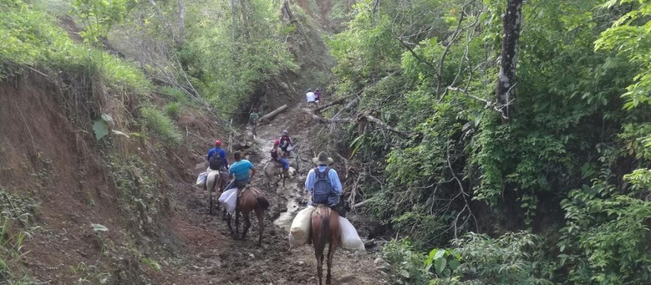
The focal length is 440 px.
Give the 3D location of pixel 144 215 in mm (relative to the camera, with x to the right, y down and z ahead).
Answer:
(-3356, 1345, 8156)

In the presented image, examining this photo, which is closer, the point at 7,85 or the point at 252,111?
the point at 7,85

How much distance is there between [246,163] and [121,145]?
268cm

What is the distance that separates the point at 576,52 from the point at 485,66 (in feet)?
8.03

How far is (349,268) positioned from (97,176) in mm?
4715

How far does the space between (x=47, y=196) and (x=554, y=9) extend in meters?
8.77

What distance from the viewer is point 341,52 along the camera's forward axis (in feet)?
53.2

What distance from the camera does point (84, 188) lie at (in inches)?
268

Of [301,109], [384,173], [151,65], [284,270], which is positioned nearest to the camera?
[284,270]

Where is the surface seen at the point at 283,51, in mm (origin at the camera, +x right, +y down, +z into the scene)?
(-2177, -4710, 22797)

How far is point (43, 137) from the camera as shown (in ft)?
21.7

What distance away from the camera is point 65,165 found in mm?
6754

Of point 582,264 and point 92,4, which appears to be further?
point 92,4

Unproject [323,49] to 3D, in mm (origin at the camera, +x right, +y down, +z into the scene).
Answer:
(-125, -6538, 30781)

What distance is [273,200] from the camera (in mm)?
13086

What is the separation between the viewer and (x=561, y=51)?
26.0ft

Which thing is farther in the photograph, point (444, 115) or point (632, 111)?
point (444, 115)

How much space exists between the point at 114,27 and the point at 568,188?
49.8ft

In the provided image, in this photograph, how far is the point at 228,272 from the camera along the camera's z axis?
809 centimetres

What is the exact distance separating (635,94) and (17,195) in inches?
323

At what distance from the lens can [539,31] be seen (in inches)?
318

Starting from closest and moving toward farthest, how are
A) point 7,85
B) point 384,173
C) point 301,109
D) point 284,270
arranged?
point 7,85 < point 284,270 < point 384,173 < point 301,109

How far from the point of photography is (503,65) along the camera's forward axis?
26.1ft
